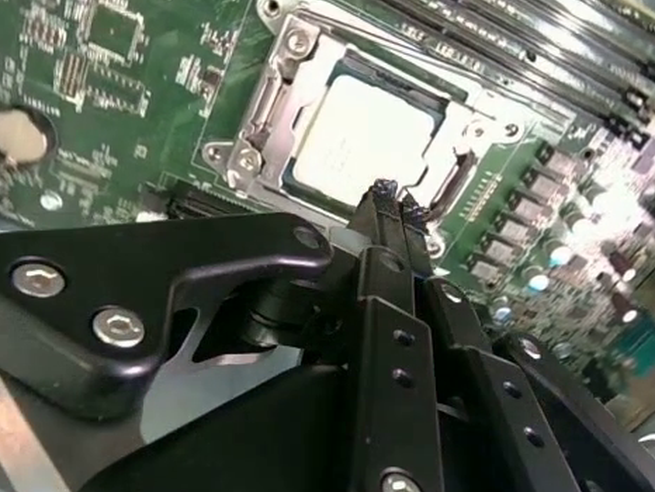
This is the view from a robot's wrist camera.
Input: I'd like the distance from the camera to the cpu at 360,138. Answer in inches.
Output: 7.7 in.
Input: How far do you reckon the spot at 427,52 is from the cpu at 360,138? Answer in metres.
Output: 0.036 m.
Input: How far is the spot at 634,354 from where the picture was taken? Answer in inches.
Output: 9.7 in.
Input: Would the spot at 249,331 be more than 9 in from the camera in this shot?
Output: No.
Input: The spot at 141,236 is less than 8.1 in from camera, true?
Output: Yes.
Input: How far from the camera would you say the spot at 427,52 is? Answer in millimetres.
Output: 188 mm.
